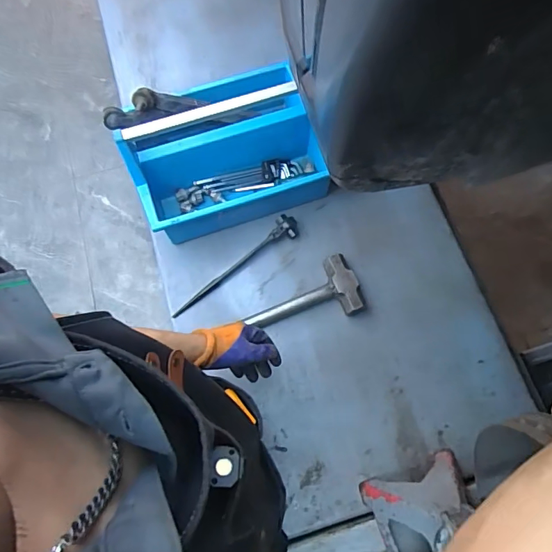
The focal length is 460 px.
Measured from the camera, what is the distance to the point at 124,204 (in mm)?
1825

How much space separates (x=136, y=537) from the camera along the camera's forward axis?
0.691ft

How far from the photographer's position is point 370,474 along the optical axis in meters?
0.79

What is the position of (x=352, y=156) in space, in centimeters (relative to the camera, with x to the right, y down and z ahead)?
(7.0, -11.0, 42.5)

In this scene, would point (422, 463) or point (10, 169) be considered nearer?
point (422, 463)

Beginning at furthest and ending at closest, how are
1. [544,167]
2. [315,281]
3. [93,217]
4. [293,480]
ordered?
1. [544,167]
2. [93,217]
3. [315,281]
4. [293,480]

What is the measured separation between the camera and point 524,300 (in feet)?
6.58

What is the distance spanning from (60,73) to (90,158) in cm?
46.8

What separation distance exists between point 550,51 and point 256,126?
61.5cm

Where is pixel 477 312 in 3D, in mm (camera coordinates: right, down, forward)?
(388, 70, 892)

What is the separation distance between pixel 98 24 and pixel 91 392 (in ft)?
7.51

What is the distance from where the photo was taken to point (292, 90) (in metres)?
0.82

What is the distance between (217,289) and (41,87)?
5.414ft

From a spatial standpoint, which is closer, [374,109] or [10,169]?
[374,109]

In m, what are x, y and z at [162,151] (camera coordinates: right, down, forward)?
(-0.211, -0.230, 0.861)

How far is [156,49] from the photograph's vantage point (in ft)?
3.93

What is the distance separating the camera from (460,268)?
92.2 centimetres

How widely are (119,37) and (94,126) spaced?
77.1 cm

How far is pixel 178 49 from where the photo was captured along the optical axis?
1195 mm

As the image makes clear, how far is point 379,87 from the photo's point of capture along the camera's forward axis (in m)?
0.36

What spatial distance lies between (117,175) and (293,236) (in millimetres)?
1142

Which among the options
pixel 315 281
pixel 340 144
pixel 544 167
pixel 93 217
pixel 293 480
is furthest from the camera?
pixel 544 167

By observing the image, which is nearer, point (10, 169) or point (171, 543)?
point (171, 543)
